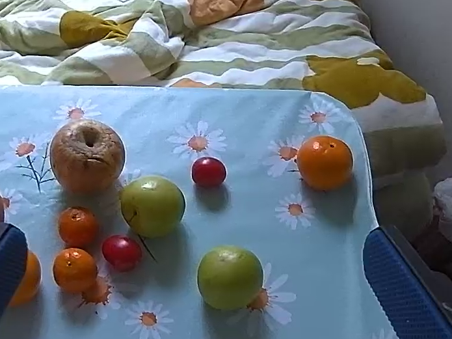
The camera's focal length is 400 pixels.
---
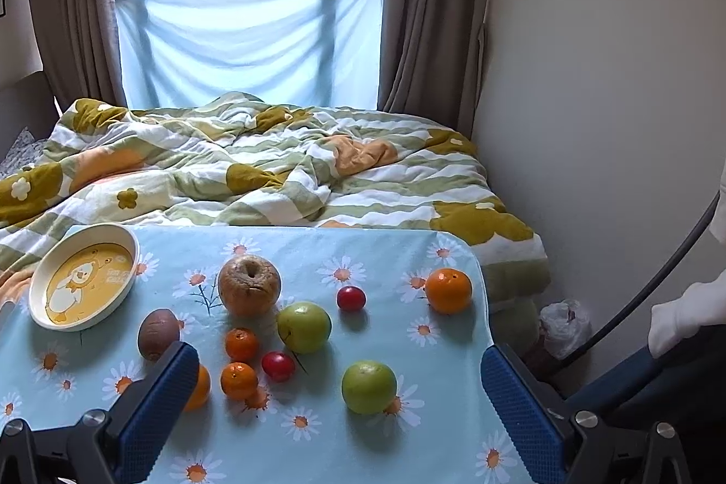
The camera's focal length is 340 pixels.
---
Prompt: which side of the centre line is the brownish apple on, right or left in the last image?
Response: left

